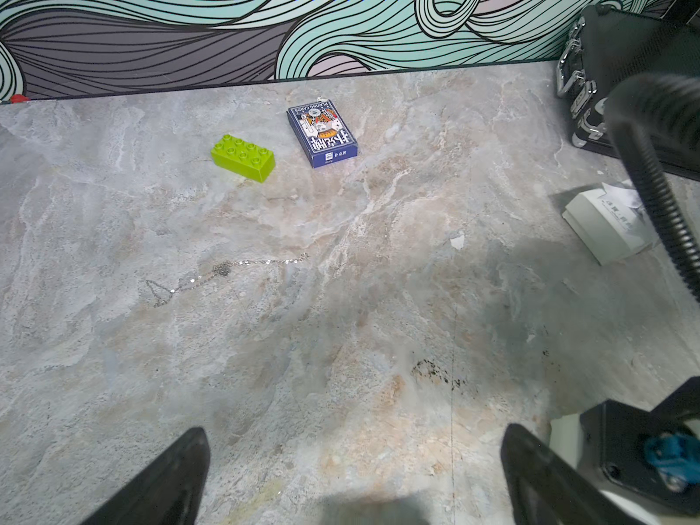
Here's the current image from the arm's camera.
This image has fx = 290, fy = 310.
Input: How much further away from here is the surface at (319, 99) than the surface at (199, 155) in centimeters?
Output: 6.3
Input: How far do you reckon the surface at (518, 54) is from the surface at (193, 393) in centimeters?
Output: 71.3
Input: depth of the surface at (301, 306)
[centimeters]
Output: 27.7
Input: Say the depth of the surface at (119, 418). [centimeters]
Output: 22.6
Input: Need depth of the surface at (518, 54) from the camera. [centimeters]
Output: 55.2
